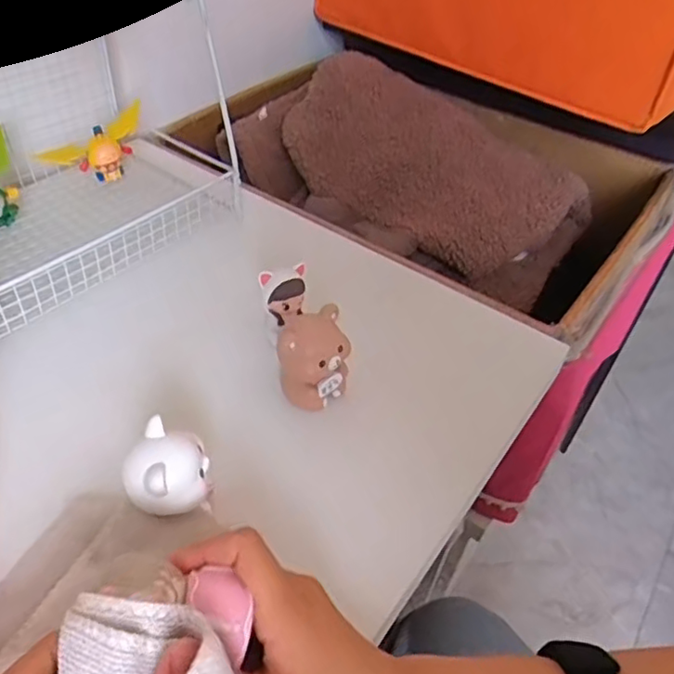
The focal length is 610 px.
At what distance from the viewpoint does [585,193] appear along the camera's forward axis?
2.377ft

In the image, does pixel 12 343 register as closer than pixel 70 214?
Yes

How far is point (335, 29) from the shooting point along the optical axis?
2.951 ft

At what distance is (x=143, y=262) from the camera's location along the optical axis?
500mm

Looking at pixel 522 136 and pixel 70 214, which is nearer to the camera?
pixel 70 214

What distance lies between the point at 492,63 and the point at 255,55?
0.383 metres

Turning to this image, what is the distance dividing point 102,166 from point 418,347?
0.345m

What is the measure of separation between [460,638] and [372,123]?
0.567m

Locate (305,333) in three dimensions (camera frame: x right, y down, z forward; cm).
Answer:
(-2.0, -0.2, 38.8)

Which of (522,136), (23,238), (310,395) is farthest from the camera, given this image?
(522,136)

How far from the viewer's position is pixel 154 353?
0.468 m

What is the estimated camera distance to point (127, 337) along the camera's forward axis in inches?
18.56

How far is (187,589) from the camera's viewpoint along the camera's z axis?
25.5cm

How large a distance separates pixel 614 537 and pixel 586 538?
6.1 cm

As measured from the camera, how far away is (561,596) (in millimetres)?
1078

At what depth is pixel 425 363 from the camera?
1.758 feet

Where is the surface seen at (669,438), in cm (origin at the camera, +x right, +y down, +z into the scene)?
(73.6, 22.5, 134.0)

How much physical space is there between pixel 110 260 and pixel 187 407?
143mm

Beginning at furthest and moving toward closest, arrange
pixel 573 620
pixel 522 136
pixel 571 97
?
pixel 573 620 → pixel 522 136 → pixel 571 97

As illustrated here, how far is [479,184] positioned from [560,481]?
77.0 centimetres

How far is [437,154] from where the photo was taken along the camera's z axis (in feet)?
2.295

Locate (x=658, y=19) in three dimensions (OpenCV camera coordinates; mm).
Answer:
(316, -312, 595)

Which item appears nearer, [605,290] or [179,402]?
[179,402]
